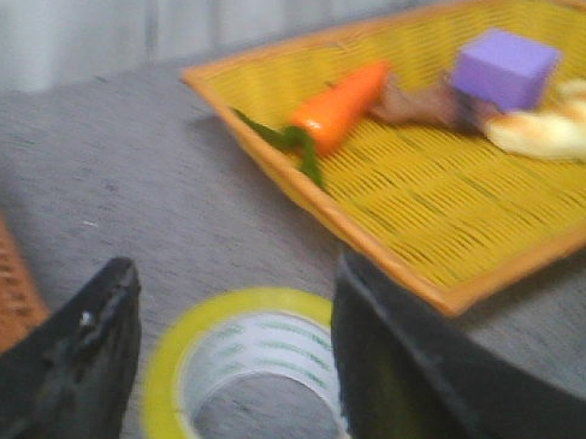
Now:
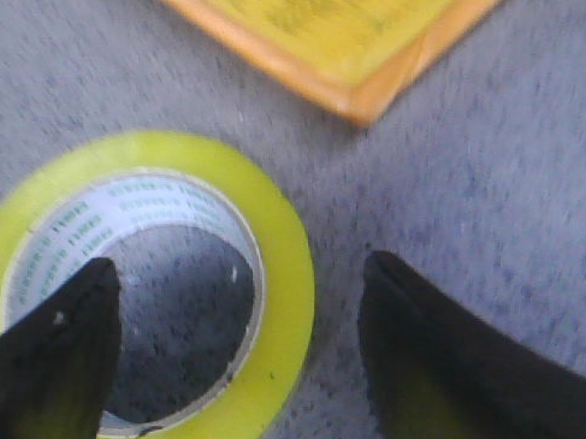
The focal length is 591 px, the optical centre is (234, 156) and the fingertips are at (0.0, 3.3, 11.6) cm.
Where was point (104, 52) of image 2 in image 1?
[253, 250]
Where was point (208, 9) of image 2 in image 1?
[354, 221]
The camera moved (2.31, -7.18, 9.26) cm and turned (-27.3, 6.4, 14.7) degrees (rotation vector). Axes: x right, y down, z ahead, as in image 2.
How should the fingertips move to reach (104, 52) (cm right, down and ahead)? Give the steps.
In image 1: (253, 250)
Lens distortion: small
Corrected for the turn = (253, 250) rotated by (27.3, -6.4, -14.7) degrees = (172, -36)
Shift in y = -36 - 52 = -88 px
Pixels from centre = -36 - 156 = -192 px
Depth = (focal length × move down - pixels from centre × move ahead) / shift = (591 × (-7.18) - (-192) × 9.26) / (-88) = (-4243.38 - (-1777.92)) / (-88) = -2465.46 / (-88) = 28.0 cm
Right of the camera = (x - centre x) × depth / focal length = (104 - 234) × 28.0 / 591 = -6.2 cm
Down from the camera = (y - centre y) × depth / focal length = (52 - 156) × 28.0 / 591 = -4.9 cm
From the fingertips = (right, down, depth) - fingertips = (-6.2, -4.9, 28.0) - (0.0, 3.3, 11.6) = (-6.2, -8.2, 16.4) cm
Is that point where the fingertips would close? no
